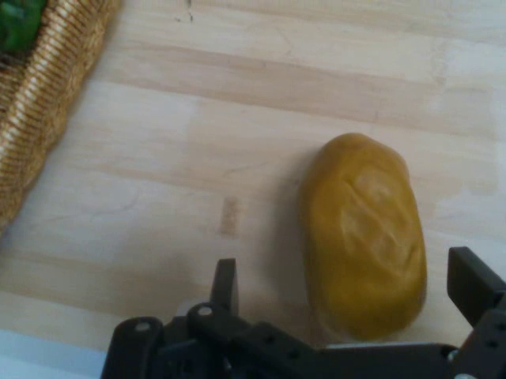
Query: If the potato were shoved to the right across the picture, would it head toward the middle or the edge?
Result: the edge
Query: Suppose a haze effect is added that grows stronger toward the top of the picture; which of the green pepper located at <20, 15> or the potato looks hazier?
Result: the green pepper
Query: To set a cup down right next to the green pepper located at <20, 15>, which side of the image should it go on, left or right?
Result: left
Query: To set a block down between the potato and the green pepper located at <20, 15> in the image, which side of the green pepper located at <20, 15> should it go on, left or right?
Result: right
